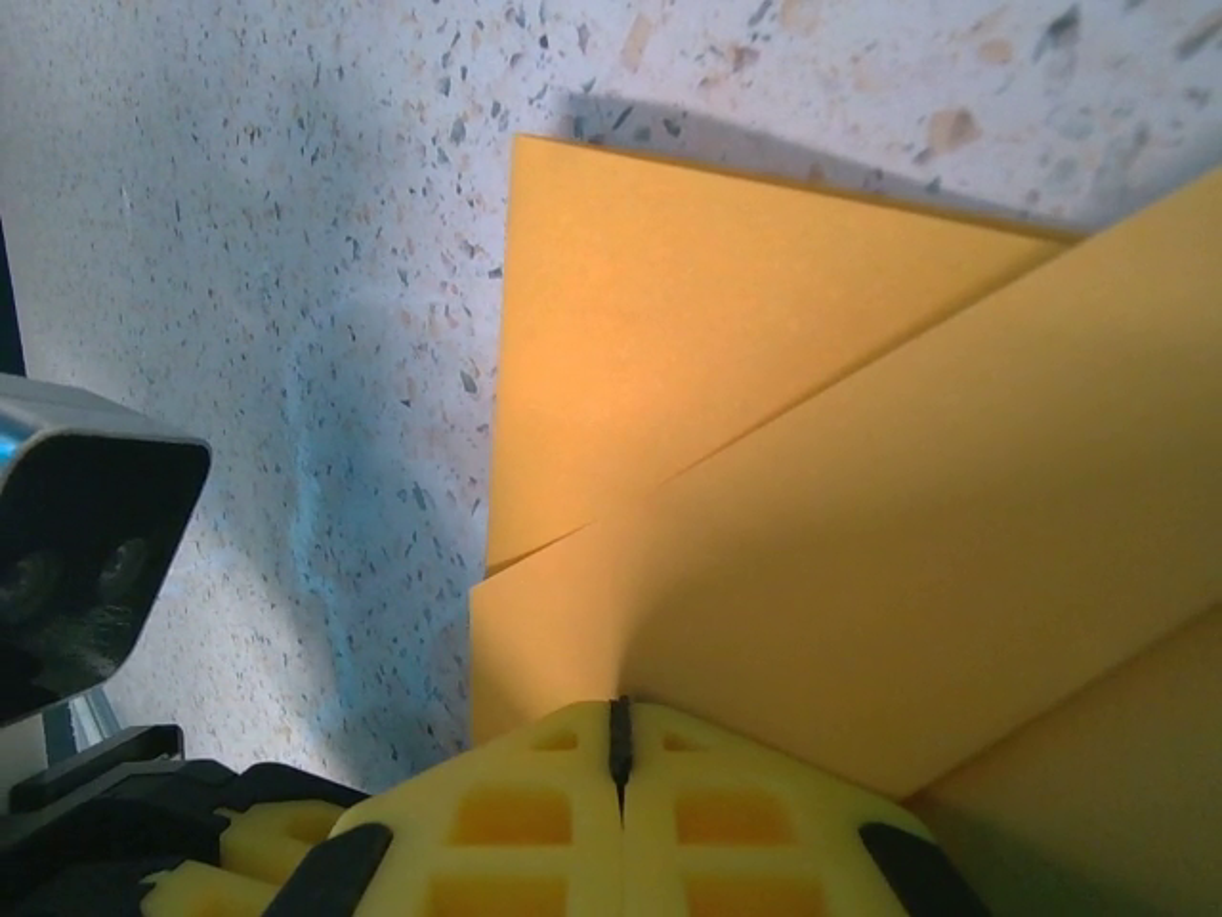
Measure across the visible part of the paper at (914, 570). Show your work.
True size ≈ 3.1 cm
Opposite edges: (816, 398), (1006, 732)
Apparent size = sqrt((1006 - 816)^2 + (732 - 398)^2) = 384 px
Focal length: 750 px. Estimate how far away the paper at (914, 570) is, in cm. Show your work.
Depth = focal length * true size / apparent size = 750 * 3.1 / 384 = 6.1 cm
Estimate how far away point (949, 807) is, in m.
0.065
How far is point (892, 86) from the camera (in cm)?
6.0
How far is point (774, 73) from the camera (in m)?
0.068
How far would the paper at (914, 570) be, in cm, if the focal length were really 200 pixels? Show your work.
Depth = focal length * true size / apparent size = 200 * 3.1 / 384 = 1.6 cm
